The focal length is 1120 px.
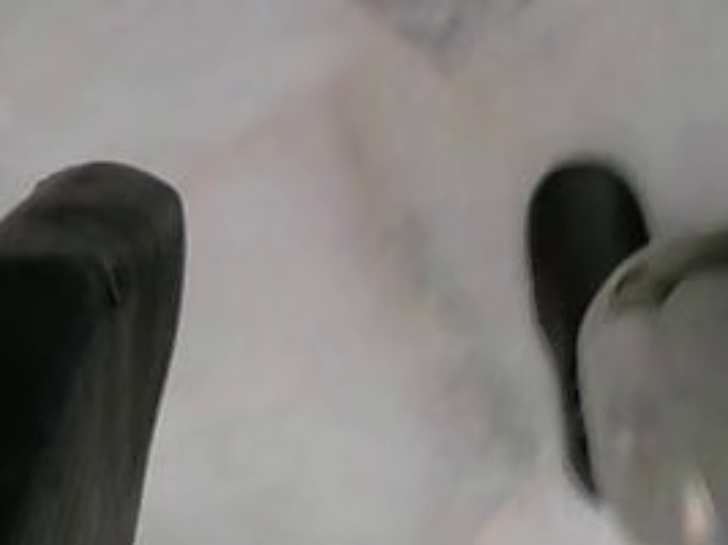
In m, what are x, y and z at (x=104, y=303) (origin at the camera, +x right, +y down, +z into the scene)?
(-0.017, 0.002, 0.074)

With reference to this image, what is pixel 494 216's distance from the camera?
62.5 cm

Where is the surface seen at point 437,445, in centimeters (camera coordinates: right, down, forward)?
(4.3, 9.8, 64.7)

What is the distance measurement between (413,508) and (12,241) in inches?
23.28

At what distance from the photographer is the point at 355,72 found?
0.624 metres

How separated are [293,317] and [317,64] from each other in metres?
0.147

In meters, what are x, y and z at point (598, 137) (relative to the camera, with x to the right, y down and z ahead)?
(0.132, -0.076, 0.613)

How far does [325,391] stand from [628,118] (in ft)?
0.765

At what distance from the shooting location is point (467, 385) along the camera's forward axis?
64.0 cm

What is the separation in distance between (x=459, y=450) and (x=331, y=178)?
0.173m

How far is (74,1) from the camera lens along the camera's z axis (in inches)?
25.10

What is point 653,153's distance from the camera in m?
0.610

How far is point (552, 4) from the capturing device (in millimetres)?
606

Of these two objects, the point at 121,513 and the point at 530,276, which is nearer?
the point at 121,513

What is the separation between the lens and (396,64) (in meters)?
0.620

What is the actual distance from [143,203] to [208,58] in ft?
1.837

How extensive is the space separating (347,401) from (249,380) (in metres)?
0.059

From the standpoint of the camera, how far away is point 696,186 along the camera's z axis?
0.610 meters

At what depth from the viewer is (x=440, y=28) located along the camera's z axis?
0.615m

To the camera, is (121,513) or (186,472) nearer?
(121,513)
